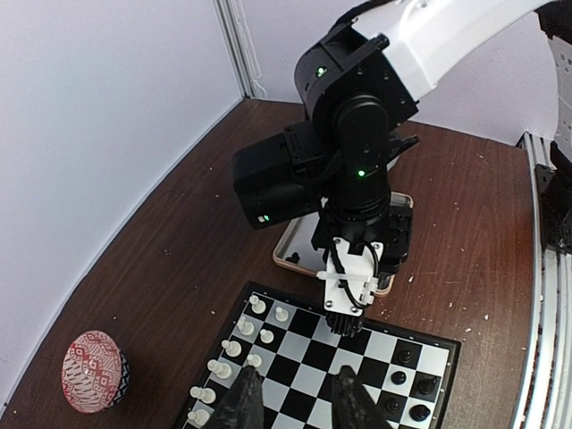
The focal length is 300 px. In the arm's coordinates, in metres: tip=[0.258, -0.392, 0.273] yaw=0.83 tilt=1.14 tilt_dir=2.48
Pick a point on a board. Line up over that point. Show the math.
Board: at (305, 357)
Where the gripper would land: (335, 418)
Gap right in the image ≈ -0.031 m
Gap up in the image ≈ 0.074 m
Image right, in the arm's axes = (cos(yaw), sin(yaw)) = (cos(0.83), sin(0.83)) = (0.675, 0.738)
Image up, in the arm's axes = (-sin(yaw), cos(yaw)) = (-0.738, 0.675)
Move = gap right · image right + gap up · image up = -0.031 · (0.675, 0.738) + 0.074 · (-0.738, 0.675) = (-0.076, 0.027) m
Goal = tip + move = (0.258, -0.392) + (-0.076, 0.027) = (0.182, -0.365) m
Distance to move = √((-0.076)² + 0.027²) = 0.081 m
Lined up already (within 0.02 m)? 0.081 ≥ 0.02, so no
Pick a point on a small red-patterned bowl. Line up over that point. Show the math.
Small red-patterned bowl: at (94, 368)
Where the gripper would land: (335, 418)
Gap right in the image ≈ -0.343 m
Gap up in the image ≈ 0.037 m
Image right, in the arm's axes = (cos(yaw), sin(yaw)) = (cos(0.83), sin(0.83)) = (0.675, 0.738)
Image up, in the arm's axes = (-sin(yaw), cos(yaw)) = (-0.738, 0.675)
Move = gap right · image right + gap up · image up = -0.343 · (0.675, 0.738) + 0.037 · (-0.738, 0.675) = (-0.259, -0.228) m
Goal = tip + move = (0.258, -0.392) + (-0.259, -0.228) = (-0.001, -0.620) m
Distance to move = √((-0.259)² + (-0.228)²) = 0.345 m
Lined up already (within 0.02 m)? 0.345 ≥ 0.02, so no
